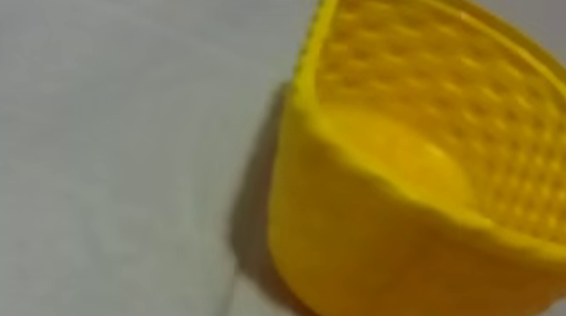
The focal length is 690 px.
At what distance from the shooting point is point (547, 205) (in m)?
0.37

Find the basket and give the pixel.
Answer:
[437, 197]

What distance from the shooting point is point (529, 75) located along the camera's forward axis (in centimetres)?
41.2

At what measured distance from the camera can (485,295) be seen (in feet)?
0.92

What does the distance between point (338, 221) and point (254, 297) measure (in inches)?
2.92

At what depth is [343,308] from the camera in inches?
12.06

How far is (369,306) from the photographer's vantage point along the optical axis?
298mm

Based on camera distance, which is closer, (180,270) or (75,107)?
(180,270)

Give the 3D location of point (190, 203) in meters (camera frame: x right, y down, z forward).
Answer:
(-0.048, 0.023, 0.356)

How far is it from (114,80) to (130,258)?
13.5cm

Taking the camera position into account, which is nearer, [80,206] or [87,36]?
[80,206]

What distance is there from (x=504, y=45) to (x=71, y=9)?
0.938ft

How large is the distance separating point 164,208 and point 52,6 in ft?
0.63

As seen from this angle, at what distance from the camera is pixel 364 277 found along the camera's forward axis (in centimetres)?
28.6

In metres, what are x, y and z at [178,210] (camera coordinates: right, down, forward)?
(-0.053, 0.027, 0.350)

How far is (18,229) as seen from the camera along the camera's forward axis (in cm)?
30.7

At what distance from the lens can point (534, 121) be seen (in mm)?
408

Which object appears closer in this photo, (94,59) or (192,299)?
(192,299)
